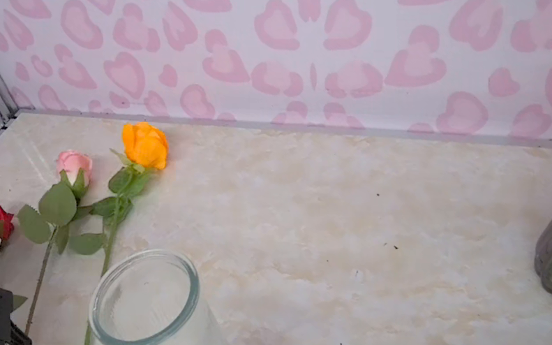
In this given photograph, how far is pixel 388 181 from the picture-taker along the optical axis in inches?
22.92

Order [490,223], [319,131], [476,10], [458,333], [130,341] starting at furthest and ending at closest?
[319,131], [476,10], [490,223], [458,333], [130,341]

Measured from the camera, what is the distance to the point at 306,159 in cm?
63.1

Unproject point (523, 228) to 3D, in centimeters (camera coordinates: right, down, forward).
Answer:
(25.2, 5.9, 50.7)

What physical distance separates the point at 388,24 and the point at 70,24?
468mm

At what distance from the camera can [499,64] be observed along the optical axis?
58.8 centimetres

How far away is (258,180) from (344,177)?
0.11 m

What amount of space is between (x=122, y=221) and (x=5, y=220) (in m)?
0.16

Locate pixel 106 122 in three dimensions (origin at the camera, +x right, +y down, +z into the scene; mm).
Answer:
(-284, -73, 772)

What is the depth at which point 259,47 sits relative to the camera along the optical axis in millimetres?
660

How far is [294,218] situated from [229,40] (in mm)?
258

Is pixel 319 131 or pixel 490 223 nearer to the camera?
pixel 490 223

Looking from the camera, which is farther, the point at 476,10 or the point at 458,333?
the point at 476,10

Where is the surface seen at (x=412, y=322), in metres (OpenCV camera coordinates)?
(0.127, 0.135, 0.443)

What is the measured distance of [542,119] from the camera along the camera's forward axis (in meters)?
0.61

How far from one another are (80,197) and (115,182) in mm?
51

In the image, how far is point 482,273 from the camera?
473 millimetres

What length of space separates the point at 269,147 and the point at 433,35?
0.763 feet

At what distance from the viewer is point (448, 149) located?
0.61m

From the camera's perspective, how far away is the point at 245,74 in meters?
0.69

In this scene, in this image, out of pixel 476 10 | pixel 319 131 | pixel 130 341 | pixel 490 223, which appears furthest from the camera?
pixel 319 131

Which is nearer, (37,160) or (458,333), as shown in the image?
(458,333)

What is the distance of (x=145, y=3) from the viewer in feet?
2.19
